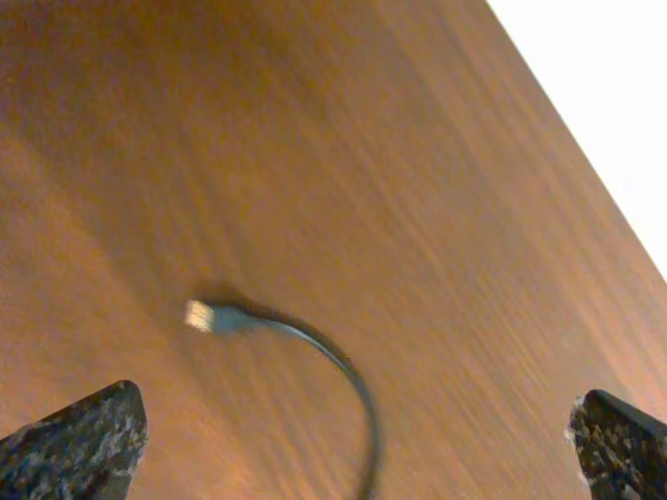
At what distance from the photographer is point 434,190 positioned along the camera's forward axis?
1.153 feet

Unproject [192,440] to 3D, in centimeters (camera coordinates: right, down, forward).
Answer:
(-7.1, 9.6, 23.4)

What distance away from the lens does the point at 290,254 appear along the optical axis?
0.286m

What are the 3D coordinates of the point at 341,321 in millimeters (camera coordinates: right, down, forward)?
(6, 45, 286)

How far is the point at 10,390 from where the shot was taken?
21.2cm

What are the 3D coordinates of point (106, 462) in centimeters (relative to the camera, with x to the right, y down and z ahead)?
(-4.0, 3.8, 8.4)

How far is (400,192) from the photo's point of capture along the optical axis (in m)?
0.337

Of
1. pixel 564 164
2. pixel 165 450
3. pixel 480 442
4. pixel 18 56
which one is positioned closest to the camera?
pixel 165 450

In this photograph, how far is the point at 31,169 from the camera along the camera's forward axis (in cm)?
24.3

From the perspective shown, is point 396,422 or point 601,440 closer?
point 601,440

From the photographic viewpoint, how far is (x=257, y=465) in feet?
0.793

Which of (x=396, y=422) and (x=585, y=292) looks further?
(x=585, y=292)

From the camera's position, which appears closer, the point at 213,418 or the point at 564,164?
the point at 213,418

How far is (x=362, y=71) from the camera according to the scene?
0.358m

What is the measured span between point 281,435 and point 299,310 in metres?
0.070

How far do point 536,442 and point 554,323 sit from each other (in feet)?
0.318

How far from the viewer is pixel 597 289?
397mm

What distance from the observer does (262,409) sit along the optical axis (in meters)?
0.251

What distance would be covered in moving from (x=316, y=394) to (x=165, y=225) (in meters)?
0.129

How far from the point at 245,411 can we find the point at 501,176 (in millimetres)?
284

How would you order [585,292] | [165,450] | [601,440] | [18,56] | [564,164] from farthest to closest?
[564,164] > [585,292] > [18,56] > [165,450] > [601,440]

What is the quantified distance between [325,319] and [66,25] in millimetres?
228

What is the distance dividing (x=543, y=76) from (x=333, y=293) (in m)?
0.344
